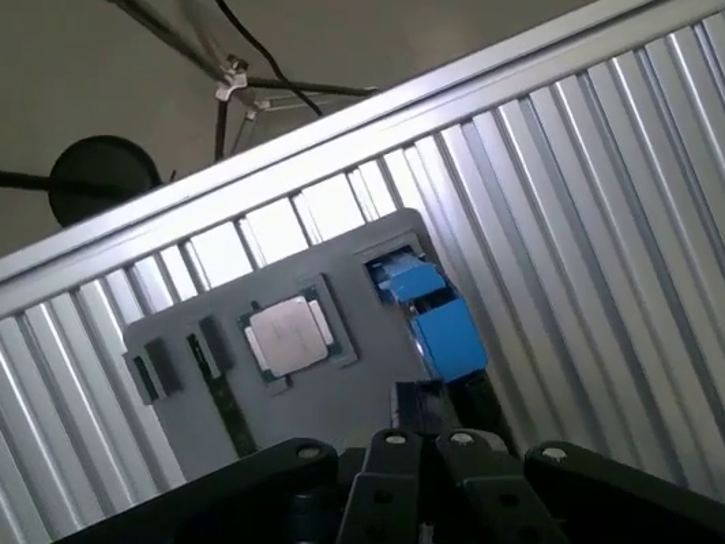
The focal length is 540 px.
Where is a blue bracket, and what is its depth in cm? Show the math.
Position in the image: (412, 284)
Opposite edges: (410, 327), (459, 294)
Size in pixels = √((459 − 410)² + (327 − 294)²) = 59 px
Physical size ≈ 2.3 cm
Depth = focal length × physical size / size in pixels = 540 × 2.3 / 59 = 21.1 cm
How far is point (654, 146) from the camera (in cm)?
34.6
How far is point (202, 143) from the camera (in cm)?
114.6
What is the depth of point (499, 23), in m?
1.143
